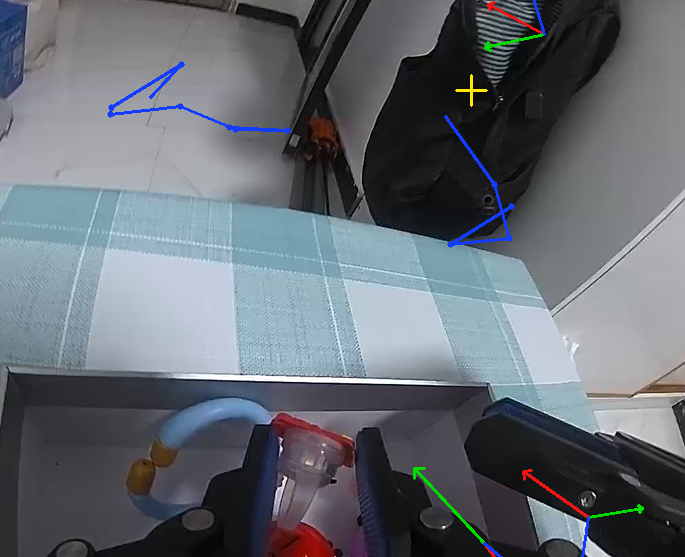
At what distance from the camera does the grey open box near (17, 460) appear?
about 90 mm
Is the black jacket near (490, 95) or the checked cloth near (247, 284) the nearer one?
the checked cloth
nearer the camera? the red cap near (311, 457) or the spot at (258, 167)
the red cap near (311, 457)
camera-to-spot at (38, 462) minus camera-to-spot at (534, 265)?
about -403 mm
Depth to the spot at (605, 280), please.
about 444 mm
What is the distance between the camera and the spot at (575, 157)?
about 464 mm
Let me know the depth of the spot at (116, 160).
about 857 mm
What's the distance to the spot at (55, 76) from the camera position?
about 990 mm
